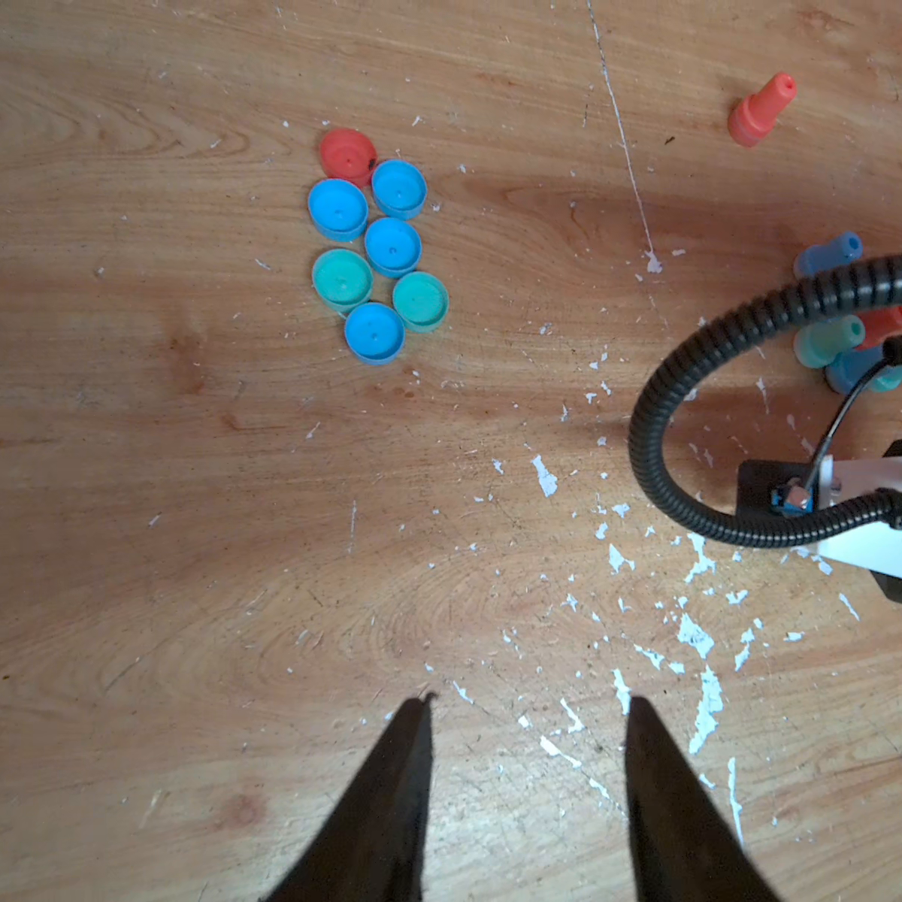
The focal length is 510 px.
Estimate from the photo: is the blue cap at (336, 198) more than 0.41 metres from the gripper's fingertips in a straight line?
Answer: no
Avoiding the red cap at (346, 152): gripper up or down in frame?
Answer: down
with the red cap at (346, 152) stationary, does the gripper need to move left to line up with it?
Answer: yes
